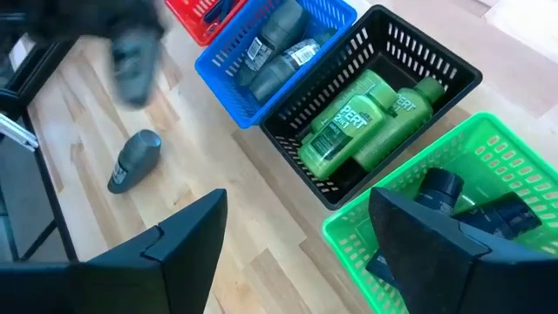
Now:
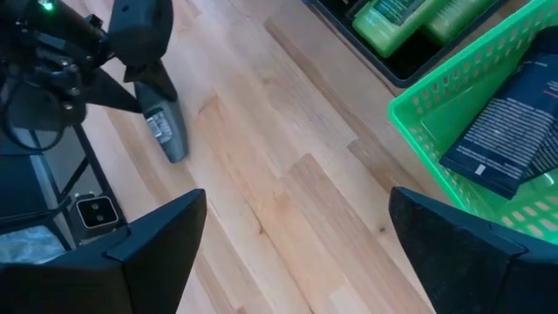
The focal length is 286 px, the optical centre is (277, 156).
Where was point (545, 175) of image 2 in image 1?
hidden
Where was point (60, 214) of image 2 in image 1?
hidden
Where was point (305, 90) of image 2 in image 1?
[264, 193]
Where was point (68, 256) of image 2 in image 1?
on the gripper
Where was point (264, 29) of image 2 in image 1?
[232, 138]
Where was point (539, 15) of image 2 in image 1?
[420, 164]
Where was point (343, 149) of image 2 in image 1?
[295, 247]
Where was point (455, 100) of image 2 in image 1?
hidden
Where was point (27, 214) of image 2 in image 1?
out of view
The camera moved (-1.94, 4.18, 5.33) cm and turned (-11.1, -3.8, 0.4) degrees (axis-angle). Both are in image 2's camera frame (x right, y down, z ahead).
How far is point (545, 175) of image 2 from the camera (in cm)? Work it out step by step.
In image 1: hidden, so can't triangulate
Depth ≈ 18.5 cm
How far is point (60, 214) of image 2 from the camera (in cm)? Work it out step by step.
In image 1: hidden, so can't triangulate
Depth ≈ 209.0 cm
